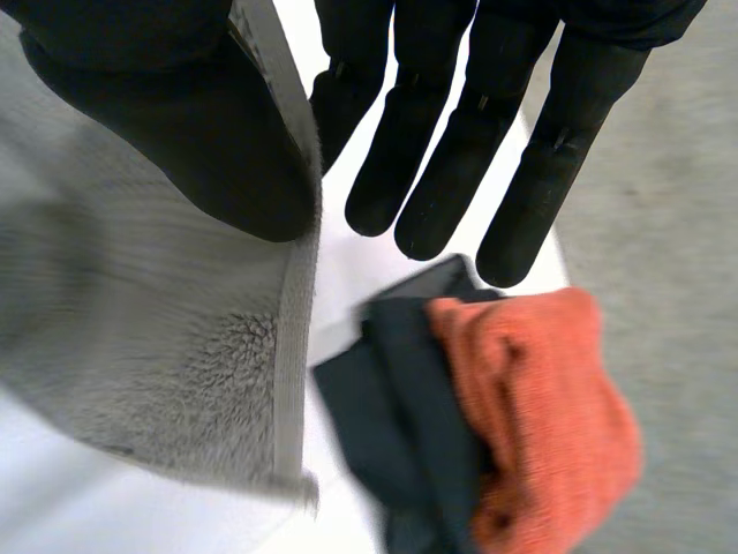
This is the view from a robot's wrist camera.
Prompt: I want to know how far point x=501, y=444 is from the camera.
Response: I'd estimate 28.4 cm.

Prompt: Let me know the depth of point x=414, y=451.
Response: That's 30.4 cm.

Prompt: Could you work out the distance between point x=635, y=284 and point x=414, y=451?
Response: Straight line: 44.9 cm.

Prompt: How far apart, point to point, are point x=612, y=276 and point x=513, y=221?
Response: roughly 57.4 cm

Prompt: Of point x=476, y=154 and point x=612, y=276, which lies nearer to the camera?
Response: It looks like point x=476, y=154 is nearer.

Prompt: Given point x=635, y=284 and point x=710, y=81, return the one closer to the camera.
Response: Point x=710, y=81 is nearer the lens.

